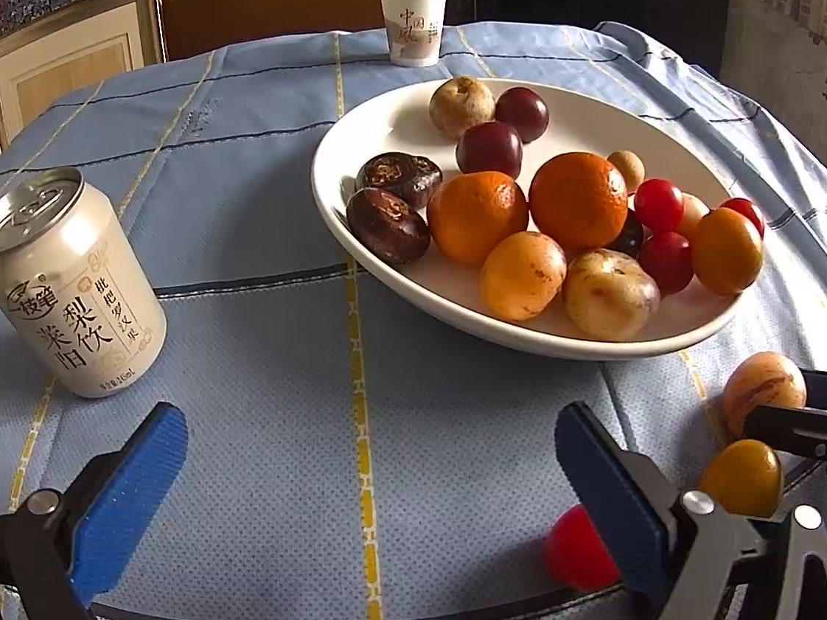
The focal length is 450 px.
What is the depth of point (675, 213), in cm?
18.5
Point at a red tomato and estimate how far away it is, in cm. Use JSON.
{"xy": [657, 200], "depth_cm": 18.6}
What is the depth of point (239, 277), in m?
0.230
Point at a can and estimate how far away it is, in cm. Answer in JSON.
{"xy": [63, 273], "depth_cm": 13.4}
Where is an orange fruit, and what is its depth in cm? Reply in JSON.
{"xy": [477, 209], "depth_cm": 18.5}
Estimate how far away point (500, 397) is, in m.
0.175
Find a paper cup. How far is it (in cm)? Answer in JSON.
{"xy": [415, 10], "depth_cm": 39.1}
